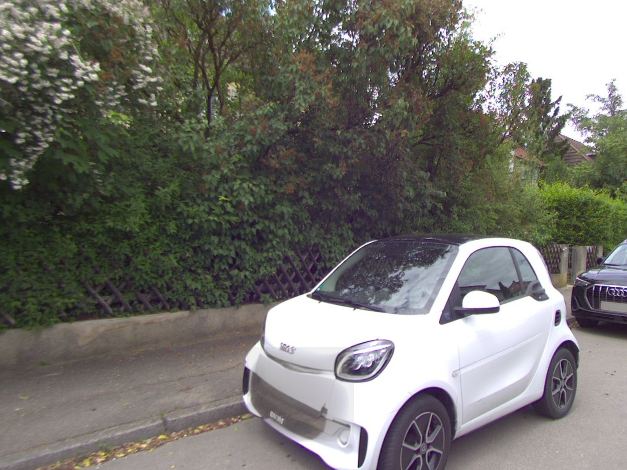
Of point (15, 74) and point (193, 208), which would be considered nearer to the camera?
point (15, 74)

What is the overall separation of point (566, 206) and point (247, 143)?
12.2 meters

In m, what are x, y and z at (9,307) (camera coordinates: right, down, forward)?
(-2.91, 0.67, 4.44)

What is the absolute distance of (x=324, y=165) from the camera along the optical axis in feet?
19.5

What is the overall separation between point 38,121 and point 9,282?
5.38ft

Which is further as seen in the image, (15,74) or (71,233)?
(71,233)

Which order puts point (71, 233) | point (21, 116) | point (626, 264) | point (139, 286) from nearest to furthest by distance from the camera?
point (21, 116) < point (71, 233) < point (139, 286) < point (626, 264)

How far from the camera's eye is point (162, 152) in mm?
5981

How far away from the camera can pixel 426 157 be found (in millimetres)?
9602

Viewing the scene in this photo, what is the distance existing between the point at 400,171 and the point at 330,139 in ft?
8.47

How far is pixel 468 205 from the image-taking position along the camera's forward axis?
9097 millimetres

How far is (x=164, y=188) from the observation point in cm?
504

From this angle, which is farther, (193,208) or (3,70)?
(193,208)

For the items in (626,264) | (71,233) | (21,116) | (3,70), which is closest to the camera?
(3,70)

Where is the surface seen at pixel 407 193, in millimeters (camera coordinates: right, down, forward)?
(1544, -653, 7059)

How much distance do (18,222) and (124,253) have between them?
39.7 inches

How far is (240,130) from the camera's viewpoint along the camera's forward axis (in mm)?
5660

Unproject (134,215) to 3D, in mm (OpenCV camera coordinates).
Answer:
(-1974, -214, 5004)

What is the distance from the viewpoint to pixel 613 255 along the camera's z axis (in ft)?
26.0

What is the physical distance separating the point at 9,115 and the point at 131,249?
5.76 feet

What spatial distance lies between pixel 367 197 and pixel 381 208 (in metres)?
0.57

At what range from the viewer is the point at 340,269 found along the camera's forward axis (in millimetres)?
3943

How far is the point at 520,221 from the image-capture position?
1185cm
